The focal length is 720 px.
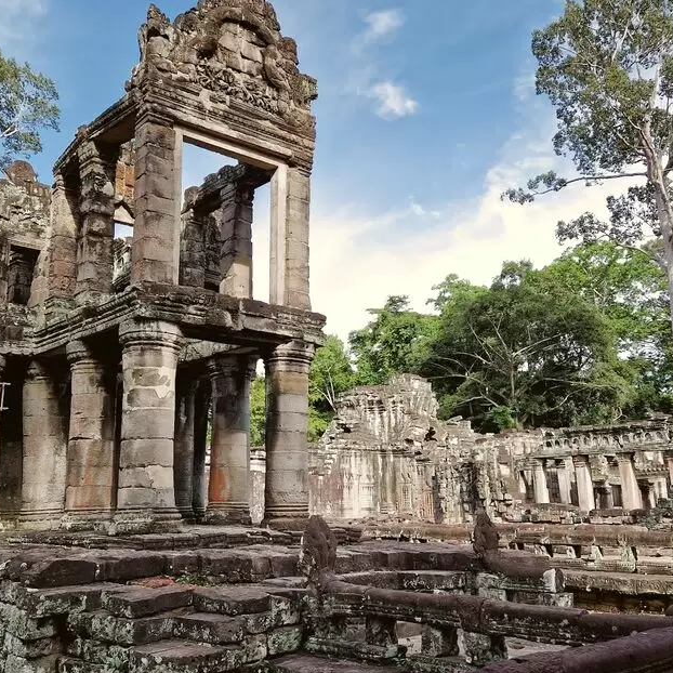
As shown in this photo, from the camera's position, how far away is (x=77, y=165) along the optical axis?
44.4 feet

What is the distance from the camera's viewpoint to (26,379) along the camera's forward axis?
43.6ft

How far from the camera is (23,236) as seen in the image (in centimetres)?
1426

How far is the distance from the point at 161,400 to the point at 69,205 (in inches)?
235

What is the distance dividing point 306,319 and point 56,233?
5.55 meters

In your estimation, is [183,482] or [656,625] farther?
[183,482]

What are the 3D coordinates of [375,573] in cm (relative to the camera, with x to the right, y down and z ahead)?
(42, 256, 766)

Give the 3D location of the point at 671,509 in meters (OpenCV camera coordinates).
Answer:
(8.61, 4.45, 18.59)

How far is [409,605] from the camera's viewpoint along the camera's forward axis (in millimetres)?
5465

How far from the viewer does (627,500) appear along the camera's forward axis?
25.3 m

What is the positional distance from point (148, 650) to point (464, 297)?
44.0 metres

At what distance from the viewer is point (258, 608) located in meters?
5.71

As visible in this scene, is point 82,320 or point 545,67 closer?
point 82,320

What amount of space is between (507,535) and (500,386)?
26224mm

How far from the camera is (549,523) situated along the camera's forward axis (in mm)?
20694

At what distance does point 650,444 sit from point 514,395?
15904mm

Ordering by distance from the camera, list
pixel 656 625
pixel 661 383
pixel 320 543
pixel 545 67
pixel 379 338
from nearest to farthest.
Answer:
pixel 656 625, pixel 320 543, pixel 545 67, pixel 661 383, pixel 379 338

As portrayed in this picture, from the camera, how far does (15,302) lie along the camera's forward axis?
1486 cm

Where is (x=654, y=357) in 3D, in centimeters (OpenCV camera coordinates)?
(1922, 130, 4412)

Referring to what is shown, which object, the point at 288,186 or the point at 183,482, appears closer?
the point at 288,186

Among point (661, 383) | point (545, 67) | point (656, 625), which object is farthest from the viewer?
point (661, 383)

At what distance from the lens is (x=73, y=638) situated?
6113 millimetres

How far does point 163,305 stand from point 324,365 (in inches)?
1657
